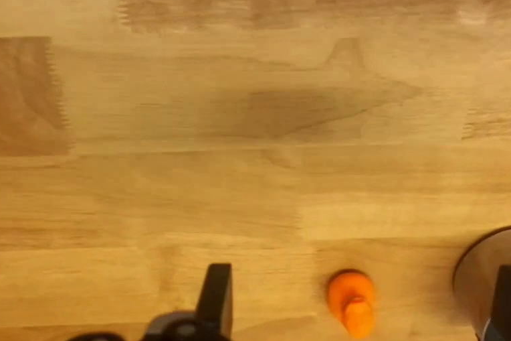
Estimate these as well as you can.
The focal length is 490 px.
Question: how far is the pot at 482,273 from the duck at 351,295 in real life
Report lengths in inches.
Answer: It comes to 3.7 inches.

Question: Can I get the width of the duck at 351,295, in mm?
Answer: Something like 38 millimeters.

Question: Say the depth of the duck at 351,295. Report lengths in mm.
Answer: About 373 millimeters.

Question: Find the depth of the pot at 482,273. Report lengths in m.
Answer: I'd estimate 0.351 meters.

